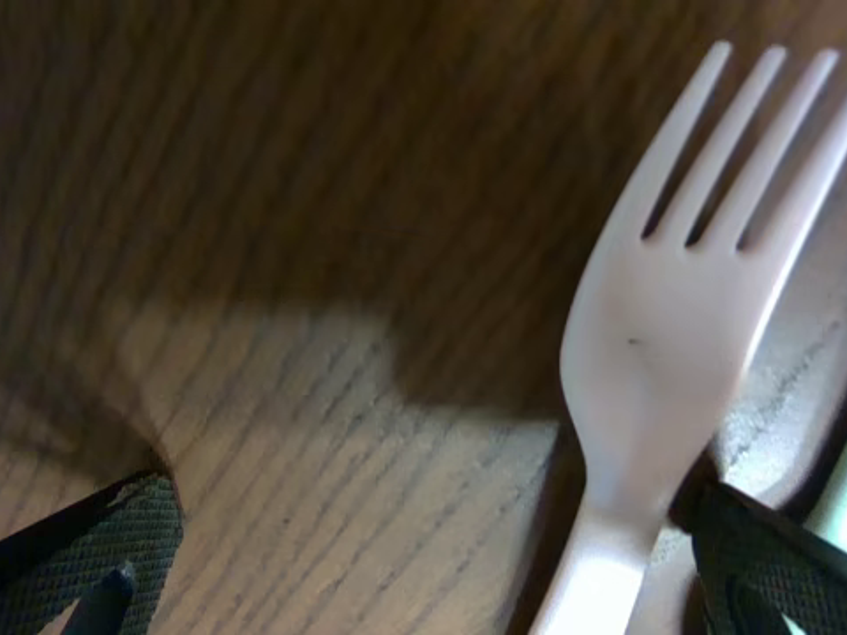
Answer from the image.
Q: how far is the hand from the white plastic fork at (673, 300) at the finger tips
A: The white plastic fork at (673, 300) is 53 millimetres away.
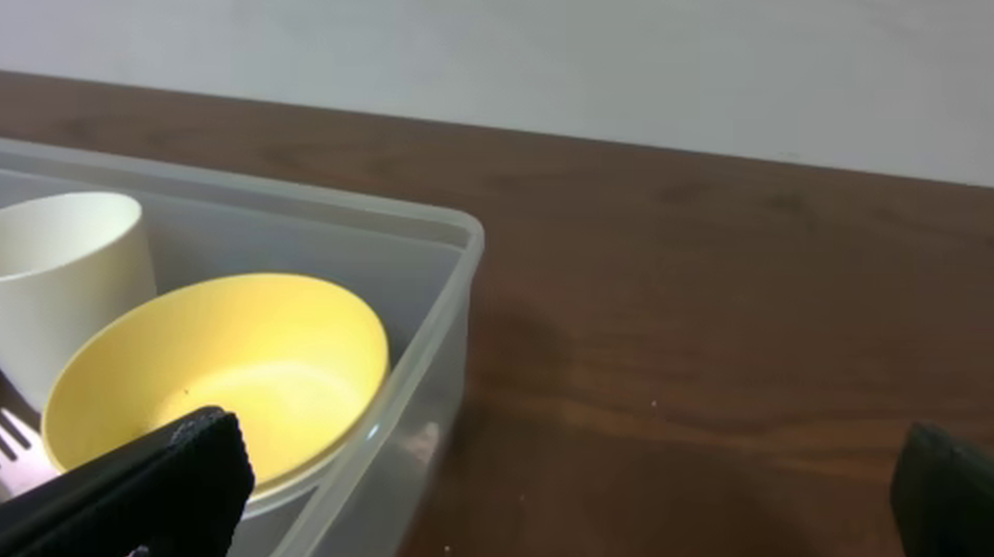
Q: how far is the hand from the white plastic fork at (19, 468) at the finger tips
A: The white plastic fork at (19, 468) is 303 millimetres away.
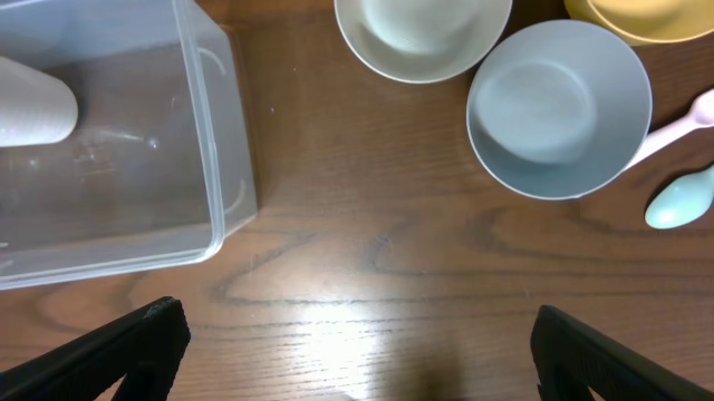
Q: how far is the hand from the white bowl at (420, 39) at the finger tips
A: The white bowl at (420, 39) is 259 millimetres away.
